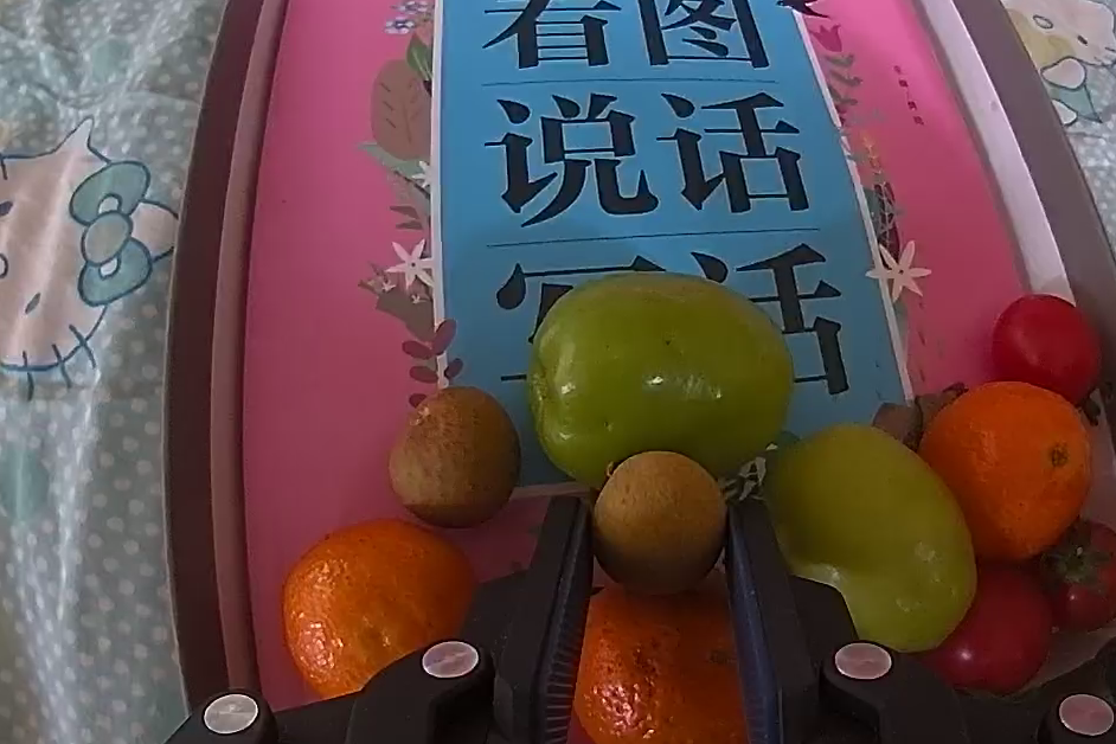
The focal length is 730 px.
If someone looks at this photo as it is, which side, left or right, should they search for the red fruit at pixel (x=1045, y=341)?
right
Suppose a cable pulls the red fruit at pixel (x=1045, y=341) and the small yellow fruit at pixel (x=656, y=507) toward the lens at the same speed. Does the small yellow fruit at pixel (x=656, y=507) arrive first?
yes
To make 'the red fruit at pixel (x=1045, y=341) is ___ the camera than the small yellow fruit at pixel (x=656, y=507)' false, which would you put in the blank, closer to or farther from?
closer to
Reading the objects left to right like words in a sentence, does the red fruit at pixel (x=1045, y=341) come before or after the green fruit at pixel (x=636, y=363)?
after
